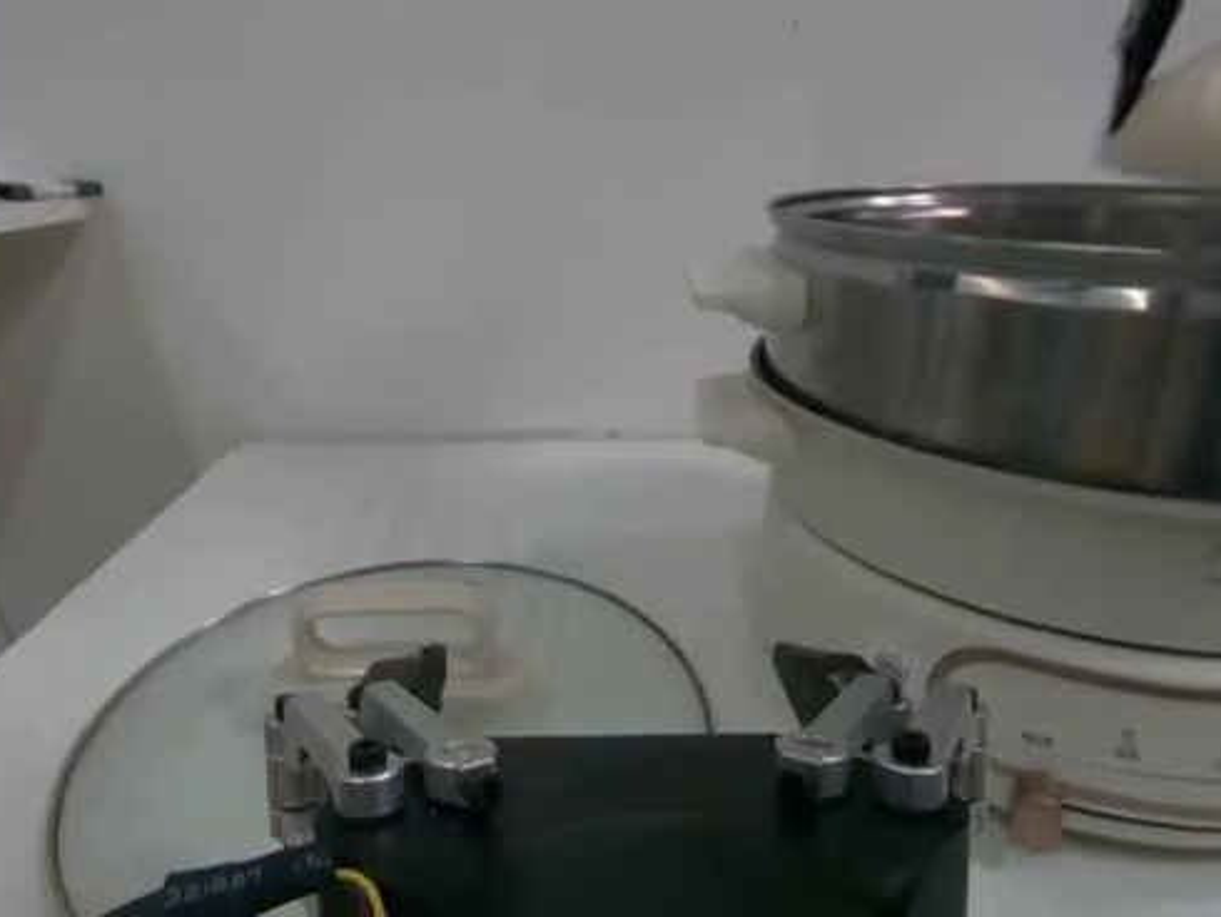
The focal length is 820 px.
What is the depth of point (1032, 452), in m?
0.265
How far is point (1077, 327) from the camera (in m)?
0.244
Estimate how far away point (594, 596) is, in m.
0.477
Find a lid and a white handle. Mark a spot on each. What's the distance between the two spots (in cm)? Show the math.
Lid: pixel (566, 664), depth ≈ 42.0 cm
White handle: pixel (743, 285), depth ≈ 33.9 cm
Gap across the image ≈ 19.1 cm
Depth gap = 42.0 − 33.9 = 8.1 cm
Straight-line distance = √(gap across the image² + depth gap²) = √(19.1² + 8.1²) = 20.7 cm
